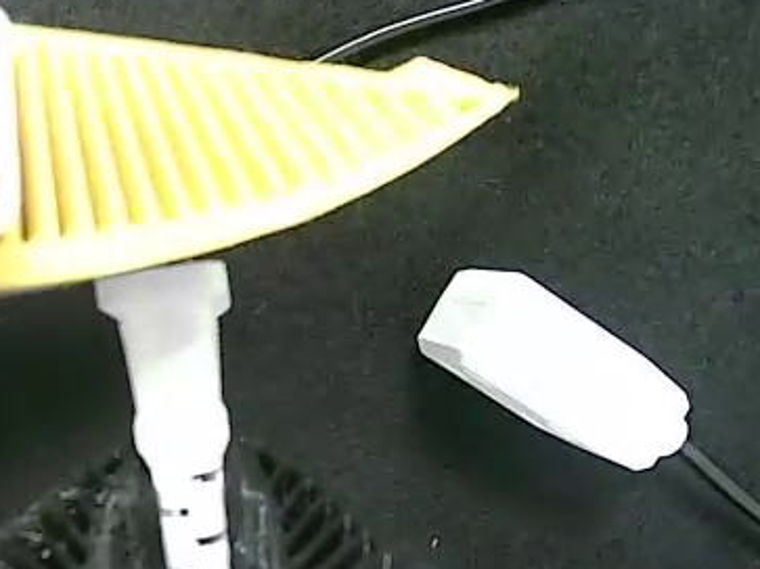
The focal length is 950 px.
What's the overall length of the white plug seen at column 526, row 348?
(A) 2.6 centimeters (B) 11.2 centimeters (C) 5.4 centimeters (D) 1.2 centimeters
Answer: C
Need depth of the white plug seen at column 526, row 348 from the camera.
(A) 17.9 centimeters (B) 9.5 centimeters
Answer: A
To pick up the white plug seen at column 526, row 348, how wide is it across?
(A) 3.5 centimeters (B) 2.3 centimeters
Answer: B
